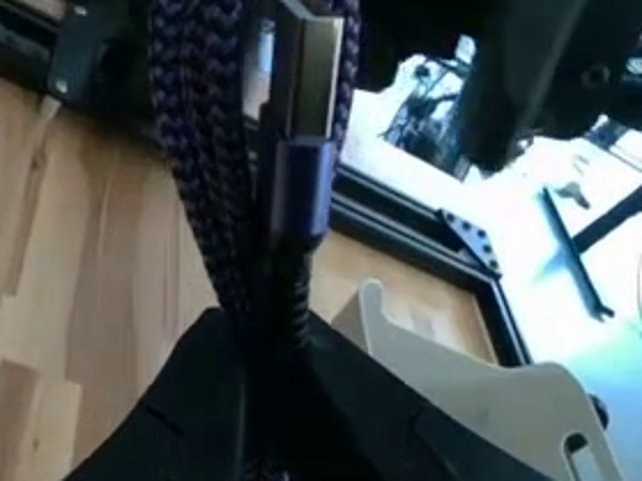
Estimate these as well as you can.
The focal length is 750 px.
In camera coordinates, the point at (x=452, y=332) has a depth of 641 mm.
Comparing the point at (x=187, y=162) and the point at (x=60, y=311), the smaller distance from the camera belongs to the point at (x=187, y=162).
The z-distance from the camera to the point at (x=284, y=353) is 91 mm.
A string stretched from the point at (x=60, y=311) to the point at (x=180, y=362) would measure 338 mm.
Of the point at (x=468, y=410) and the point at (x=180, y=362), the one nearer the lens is the point at (x=180, y=362).
